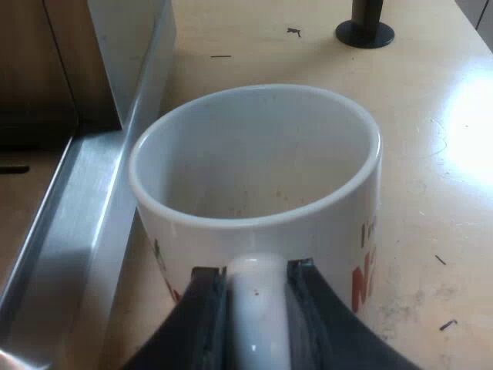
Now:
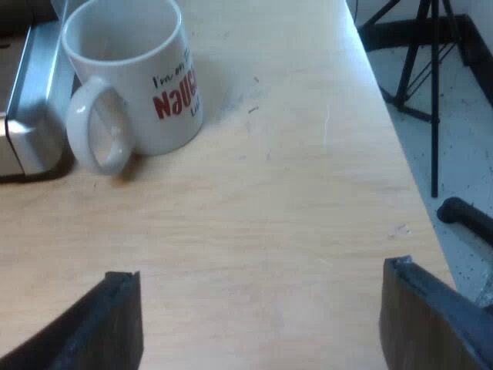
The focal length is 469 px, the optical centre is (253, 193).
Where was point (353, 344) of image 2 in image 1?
out of view
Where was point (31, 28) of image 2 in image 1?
[71, 141]
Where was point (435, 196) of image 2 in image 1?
out of view
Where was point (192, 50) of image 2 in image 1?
hidden
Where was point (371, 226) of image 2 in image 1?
out of view
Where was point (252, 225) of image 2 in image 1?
out of view
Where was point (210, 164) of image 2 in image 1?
out of view
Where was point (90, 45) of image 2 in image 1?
[182, 199]
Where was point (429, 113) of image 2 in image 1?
out of view
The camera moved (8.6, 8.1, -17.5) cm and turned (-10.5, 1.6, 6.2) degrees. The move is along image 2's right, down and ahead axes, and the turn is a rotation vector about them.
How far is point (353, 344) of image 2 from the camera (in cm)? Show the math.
Match in image 1: out of view, so can't triangulate
Estimated depth ~ 28.2 cm
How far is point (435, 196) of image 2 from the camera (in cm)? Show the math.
Match in image 1: out of view, so can't triangulate
Estimated depth ~ 120.9 cm
